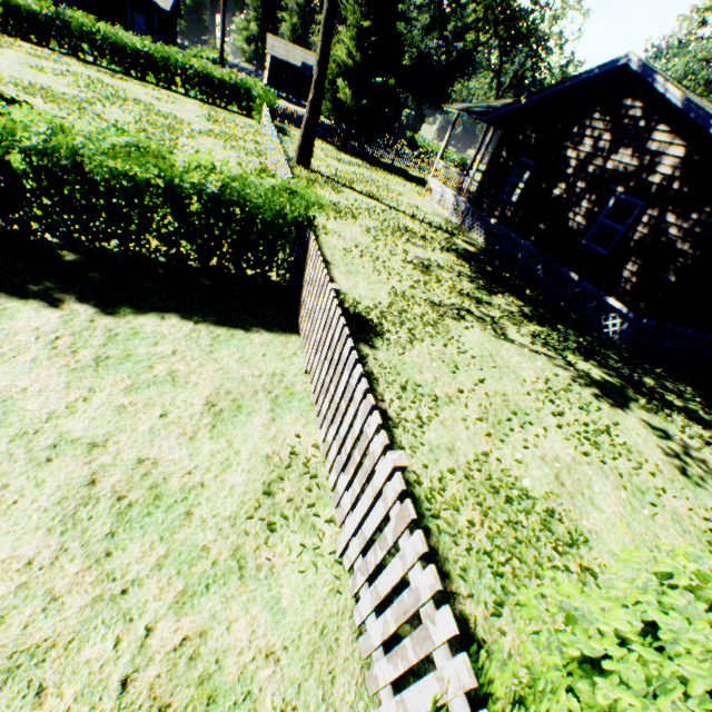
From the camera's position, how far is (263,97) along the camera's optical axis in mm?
22375

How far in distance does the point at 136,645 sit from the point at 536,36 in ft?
194

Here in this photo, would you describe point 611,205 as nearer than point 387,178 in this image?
Yes

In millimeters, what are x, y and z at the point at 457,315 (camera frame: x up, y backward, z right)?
(973, -8531, 2439)

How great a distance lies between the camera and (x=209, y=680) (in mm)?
2338

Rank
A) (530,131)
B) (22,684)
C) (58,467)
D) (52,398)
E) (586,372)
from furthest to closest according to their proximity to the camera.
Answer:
(530,131)
(586,372)
(52,398)
(58,467)
(22,684)

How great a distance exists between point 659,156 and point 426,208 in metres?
10.4

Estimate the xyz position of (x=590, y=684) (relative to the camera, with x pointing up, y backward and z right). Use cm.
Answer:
(-113, -123, 81)

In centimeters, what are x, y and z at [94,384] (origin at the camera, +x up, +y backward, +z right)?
(-31, -384, -283)

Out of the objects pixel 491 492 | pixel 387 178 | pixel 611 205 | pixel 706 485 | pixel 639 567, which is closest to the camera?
pixel 639 567

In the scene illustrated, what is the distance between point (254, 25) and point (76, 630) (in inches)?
3793

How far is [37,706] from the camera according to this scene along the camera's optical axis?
2033 mm

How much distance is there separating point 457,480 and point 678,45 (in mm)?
112631

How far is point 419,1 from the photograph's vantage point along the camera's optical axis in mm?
61781

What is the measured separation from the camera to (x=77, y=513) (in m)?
2.85

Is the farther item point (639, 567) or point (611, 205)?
point (611, 205)

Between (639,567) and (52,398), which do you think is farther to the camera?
(52,398)

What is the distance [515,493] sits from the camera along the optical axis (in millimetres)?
4461

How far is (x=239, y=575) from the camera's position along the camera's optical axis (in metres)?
2.86

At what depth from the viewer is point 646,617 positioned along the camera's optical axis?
1494 millimetres

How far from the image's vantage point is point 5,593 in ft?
7.73

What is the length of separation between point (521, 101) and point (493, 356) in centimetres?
1255

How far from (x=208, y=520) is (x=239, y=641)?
0.95m
